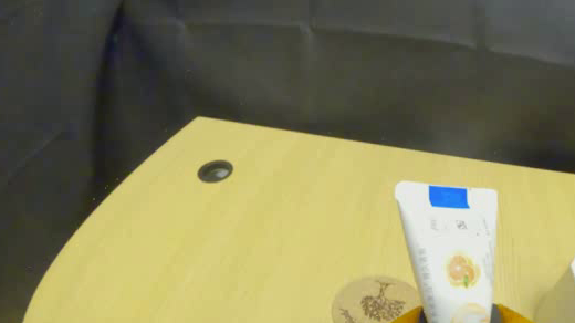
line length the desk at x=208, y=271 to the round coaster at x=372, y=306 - 20.1cm
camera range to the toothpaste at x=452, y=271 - 9.9cm
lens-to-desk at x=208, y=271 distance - 41.5cm
